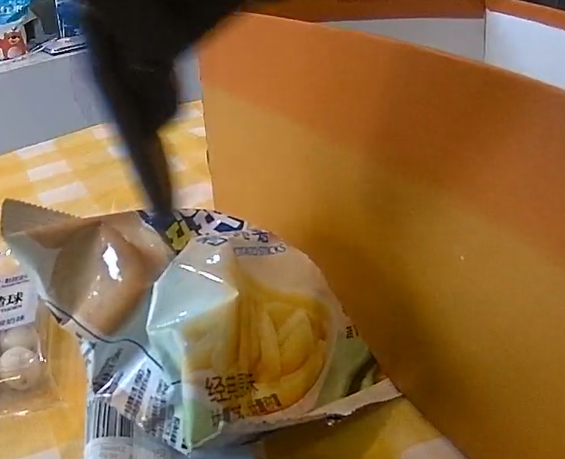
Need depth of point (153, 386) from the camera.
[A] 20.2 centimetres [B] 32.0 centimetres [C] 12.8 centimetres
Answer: C
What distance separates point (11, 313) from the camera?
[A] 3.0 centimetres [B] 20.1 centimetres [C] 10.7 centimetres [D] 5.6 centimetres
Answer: B
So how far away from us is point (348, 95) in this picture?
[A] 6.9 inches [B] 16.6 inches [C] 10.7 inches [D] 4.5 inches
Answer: A
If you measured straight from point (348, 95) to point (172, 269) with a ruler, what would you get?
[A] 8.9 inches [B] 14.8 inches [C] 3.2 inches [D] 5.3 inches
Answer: C
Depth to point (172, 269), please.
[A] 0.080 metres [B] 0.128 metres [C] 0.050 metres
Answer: B
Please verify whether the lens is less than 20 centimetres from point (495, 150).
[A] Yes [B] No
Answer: A
